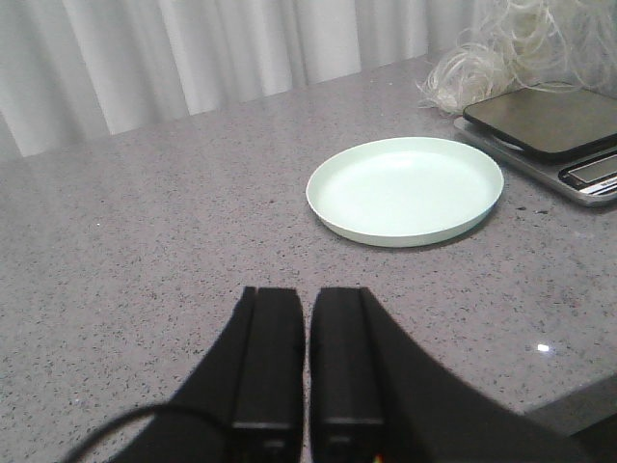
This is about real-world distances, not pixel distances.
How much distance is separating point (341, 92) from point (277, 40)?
0.446 ft

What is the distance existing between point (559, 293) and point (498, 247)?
0.06 metres

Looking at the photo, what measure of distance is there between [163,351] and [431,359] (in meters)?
0.30

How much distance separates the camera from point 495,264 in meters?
0.37

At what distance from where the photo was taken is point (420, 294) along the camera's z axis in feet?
1.16

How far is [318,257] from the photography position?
1.345 ft

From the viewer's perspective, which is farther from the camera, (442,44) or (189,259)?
(442,44)

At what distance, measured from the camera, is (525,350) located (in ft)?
0.98

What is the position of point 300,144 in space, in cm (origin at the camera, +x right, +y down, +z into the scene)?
(-1.2, -8.6, 61.7)

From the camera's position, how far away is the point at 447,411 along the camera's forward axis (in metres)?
0.07

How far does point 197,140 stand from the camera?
683 mm

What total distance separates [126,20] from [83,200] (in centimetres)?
29.9

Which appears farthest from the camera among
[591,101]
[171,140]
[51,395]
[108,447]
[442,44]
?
[442,44]

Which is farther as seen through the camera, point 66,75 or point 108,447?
point 66,75

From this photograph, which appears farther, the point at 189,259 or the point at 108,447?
the point at 189,259

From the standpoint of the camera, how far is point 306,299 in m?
0.37

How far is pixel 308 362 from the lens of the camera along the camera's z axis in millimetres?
282

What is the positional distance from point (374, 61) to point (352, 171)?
41.0cm

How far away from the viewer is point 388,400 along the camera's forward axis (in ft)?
0.25

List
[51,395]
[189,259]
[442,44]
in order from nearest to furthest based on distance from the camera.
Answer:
[51,395], [189,259], [442,44]

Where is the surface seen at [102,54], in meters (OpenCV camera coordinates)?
(-0.305, -0.229, 0.704)

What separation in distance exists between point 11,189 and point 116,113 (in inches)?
7.57

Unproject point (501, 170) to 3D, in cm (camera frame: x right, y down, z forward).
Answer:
(19.6, -4.0, 48.3)
